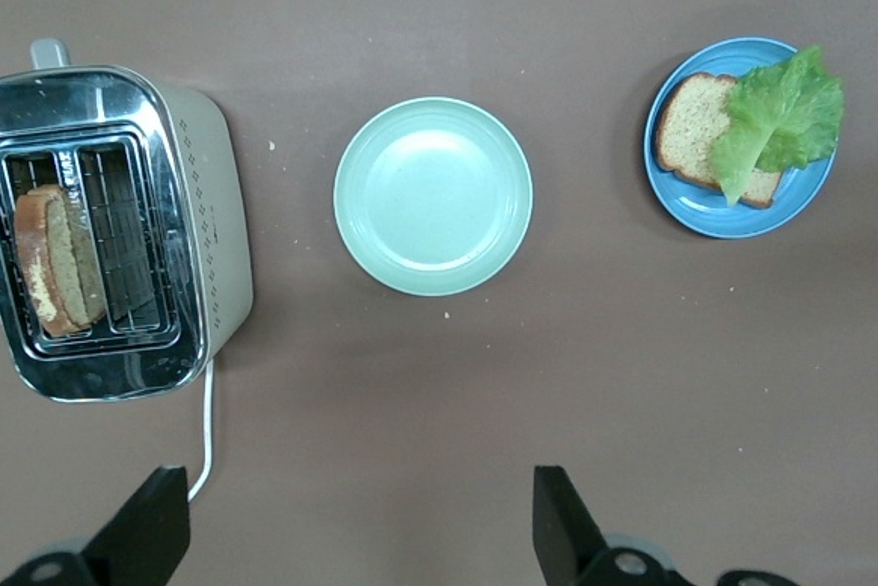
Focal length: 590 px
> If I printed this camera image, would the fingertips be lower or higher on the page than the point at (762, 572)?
higher
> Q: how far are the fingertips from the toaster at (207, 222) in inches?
13.6 in
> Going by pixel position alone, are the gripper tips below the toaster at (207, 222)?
yes
